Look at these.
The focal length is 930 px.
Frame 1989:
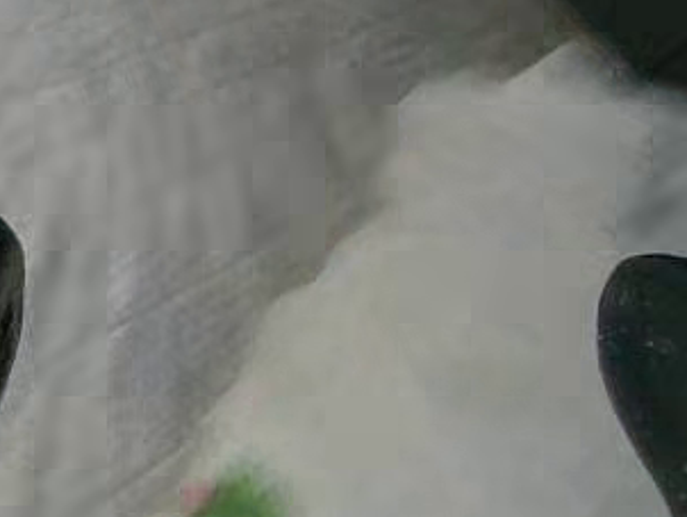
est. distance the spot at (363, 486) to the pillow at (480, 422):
5.7 centimeters
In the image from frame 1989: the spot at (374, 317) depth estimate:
45.0 centimeters
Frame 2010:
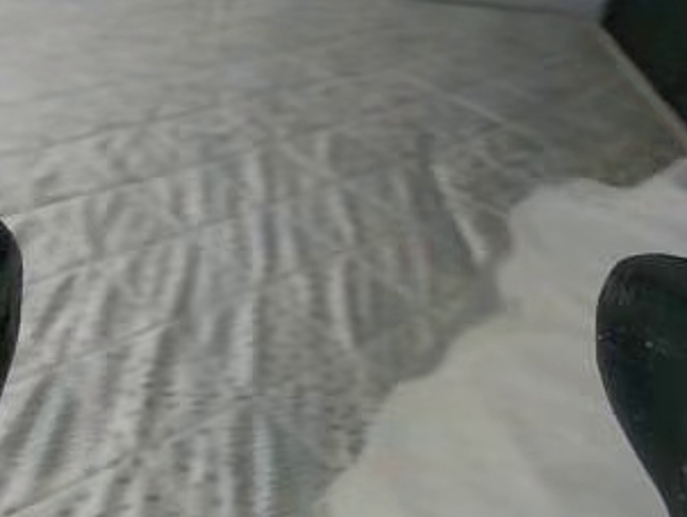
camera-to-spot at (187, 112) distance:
99.7 centimeters
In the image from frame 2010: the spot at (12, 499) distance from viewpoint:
54.1 centimeters
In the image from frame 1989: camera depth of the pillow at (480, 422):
39.4 centimeters
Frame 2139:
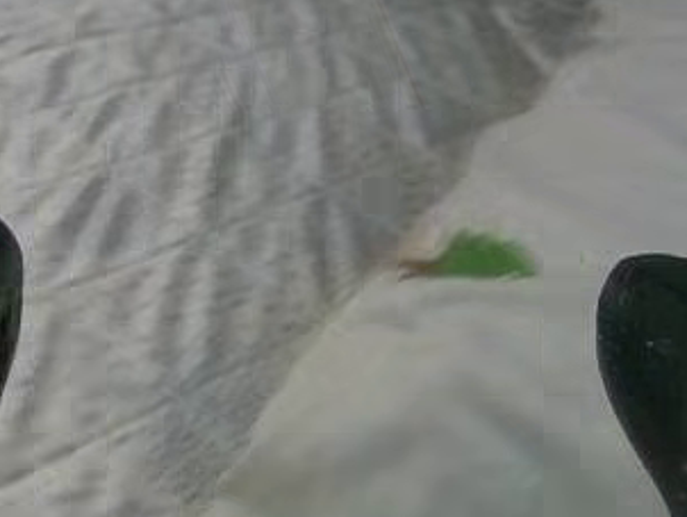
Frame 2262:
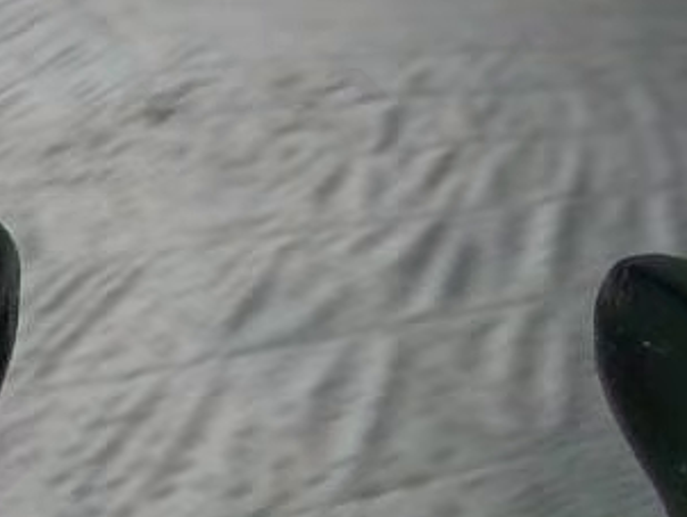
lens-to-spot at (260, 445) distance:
39.3 centimeters
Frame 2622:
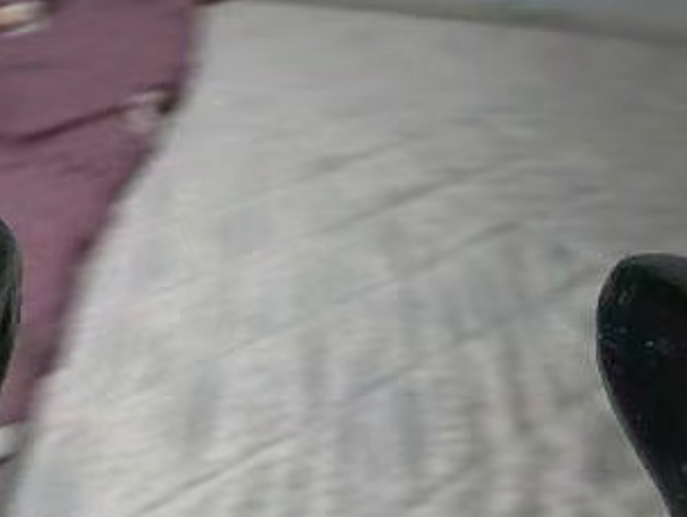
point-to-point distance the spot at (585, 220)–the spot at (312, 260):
29.9 centimeters
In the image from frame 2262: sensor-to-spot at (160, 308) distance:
46.9 centimeters
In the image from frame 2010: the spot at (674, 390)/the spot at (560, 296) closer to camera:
the spot at (674, 390)
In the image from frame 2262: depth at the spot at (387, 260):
54.3 centimeters
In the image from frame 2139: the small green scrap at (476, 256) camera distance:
34.6 centimeters
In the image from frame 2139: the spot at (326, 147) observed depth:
65.5 centimeters
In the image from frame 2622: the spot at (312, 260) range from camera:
82.7 centimeters
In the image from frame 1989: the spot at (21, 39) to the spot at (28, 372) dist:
44.6 centimeters
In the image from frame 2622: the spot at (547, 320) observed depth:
79.3 centimeters
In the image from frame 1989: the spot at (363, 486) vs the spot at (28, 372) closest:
the spot at (363, 486)
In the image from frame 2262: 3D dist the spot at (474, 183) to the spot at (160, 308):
27.0 centimeters
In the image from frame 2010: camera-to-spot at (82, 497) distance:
55.3 centimeters
